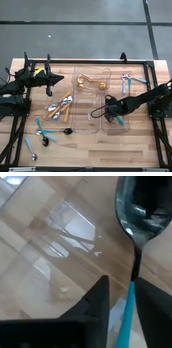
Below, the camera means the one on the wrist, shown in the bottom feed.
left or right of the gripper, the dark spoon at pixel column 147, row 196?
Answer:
Right.
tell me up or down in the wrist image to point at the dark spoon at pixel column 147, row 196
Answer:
Up.
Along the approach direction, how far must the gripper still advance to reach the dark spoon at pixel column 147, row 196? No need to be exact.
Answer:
16 mm.
